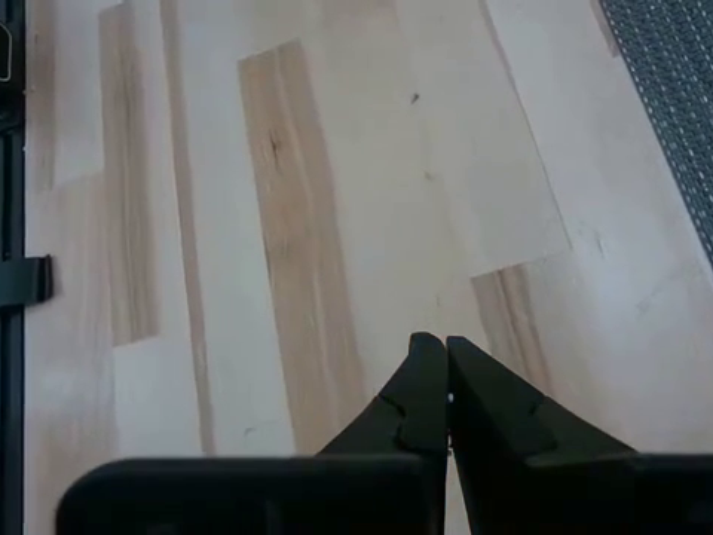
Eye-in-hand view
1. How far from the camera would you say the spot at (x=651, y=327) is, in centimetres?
17.5cm
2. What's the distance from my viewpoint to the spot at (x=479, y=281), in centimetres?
19.9cm
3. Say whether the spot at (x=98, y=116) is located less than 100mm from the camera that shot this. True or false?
false
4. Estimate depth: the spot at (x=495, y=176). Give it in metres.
0.207m
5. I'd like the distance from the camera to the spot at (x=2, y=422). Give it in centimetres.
25.6cm
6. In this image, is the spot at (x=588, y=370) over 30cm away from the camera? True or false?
false
